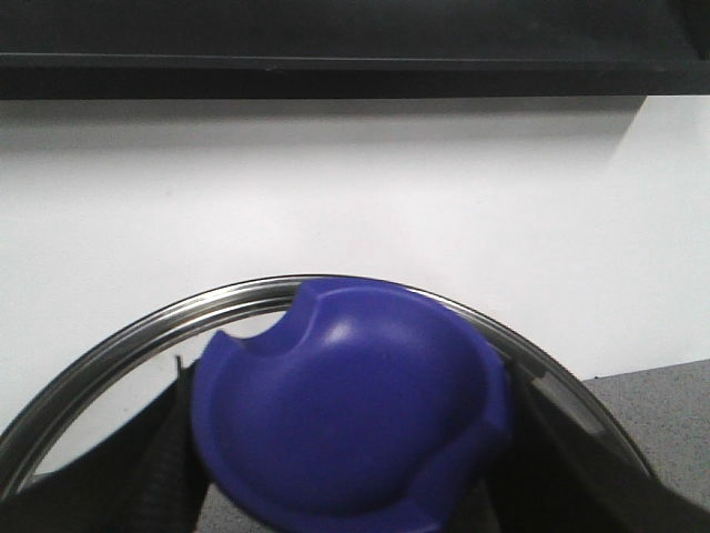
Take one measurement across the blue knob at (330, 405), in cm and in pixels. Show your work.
Actual size: about 5.5 cm
Opposite edges: (192, 405), (510, 405)
Size in the image = 510 - 192 = 318 px
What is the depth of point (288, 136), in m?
0.37
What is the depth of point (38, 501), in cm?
6.4
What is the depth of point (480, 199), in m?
0.43
